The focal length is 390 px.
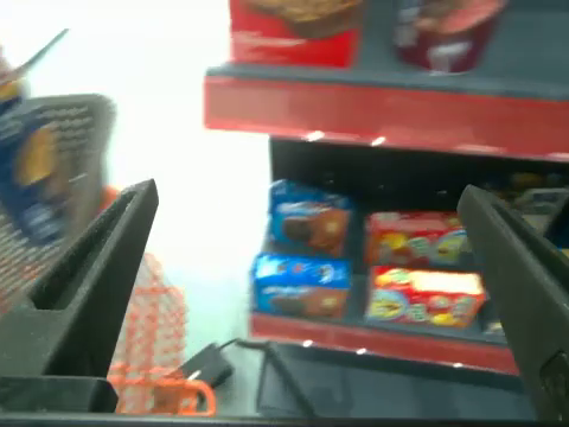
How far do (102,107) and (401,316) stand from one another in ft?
1.57

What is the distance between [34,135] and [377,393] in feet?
2.85

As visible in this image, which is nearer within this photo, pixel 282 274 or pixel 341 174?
pixel 282 274

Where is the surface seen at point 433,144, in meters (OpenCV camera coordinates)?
(0.113, -0.053, 0.296)

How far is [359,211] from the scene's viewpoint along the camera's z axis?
673 millimetres

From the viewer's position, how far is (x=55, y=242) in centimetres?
33.4

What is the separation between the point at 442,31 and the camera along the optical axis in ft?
0.87

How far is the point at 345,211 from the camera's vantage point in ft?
2.00

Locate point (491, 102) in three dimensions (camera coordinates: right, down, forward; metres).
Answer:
(0.148, -0.079, 0.279)

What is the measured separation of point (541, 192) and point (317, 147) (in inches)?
13.32

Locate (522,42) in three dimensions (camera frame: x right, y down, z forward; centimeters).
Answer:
(19.3, -13.9, 31.8)

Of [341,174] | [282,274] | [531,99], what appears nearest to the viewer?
[531,99]

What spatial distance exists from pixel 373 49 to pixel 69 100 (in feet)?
0.94

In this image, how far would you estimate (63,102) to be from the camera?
1.208ft

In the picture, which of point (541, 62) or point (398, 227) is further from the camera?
point (398, 227)

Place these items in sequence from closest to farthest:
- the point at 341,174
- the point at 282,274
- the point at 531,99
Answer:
the point at 531,99 < the point at 282,274 < the point at 341,174

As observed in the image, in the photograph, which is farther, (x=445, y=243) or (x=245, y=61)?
(x=445, y=243)

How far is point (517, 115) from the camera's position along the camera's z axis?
0.924 feet

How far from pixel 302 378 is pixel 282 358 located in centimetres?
6.7

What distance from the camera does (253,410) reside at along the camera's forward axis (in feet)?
2.96

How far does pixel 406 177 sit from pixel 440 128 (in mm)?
376

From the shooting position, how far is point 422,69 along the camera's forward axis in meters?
0.29

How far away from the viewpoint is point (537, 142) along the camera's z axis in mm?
291
